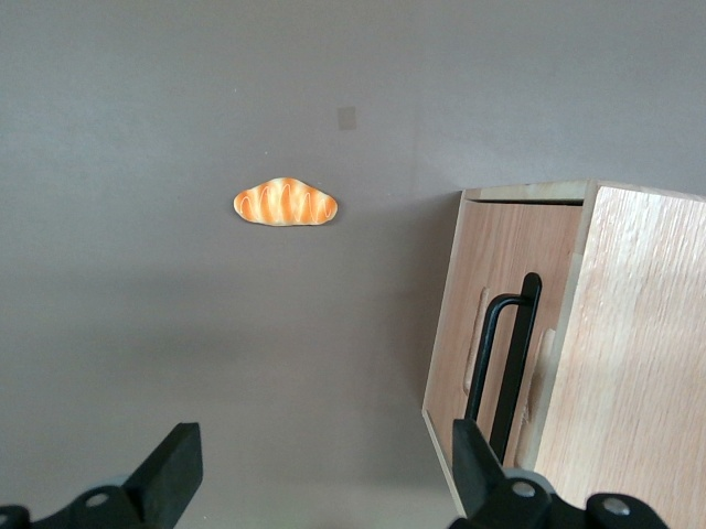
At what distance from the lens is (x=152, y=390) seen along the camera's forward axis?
2.076ft

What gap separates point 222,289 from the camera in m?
0.612

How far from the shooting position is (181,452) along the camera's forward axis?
0.130 m

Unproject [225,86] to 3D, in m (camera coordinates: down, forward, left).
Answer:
(-0.247, 0.570, 0.175)

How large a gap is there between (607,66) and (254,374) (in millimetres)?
660

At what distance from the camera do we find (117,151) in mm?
578

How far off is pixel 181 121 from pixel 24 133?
209 millimetres

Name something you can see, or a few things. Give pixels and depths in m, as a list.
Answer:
- cabinet (645, 365): 0.298 m
- roll (285, 204): 0.560 m

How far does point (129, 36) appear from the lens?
555 millimetres

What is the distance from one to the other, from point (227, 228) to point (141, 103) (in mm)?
200

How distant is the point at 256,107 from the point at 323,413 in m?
0.452

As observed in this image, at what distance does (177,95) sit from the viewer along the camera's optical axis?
56.9 centimetres

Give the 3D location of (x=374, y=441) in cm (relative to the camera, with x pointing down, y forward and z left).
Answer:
(26.3, 65.8, -2.8)

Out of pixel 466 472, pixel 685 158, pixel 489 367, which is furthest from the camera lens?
pixel 685 158

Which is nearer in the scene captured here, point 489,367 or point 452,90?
point 489,367

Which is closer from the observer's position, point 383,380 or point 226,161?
point 226,161

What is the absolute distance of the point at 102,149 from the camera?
0.577 meters

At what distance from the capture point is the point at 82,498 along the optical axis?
10.1cm
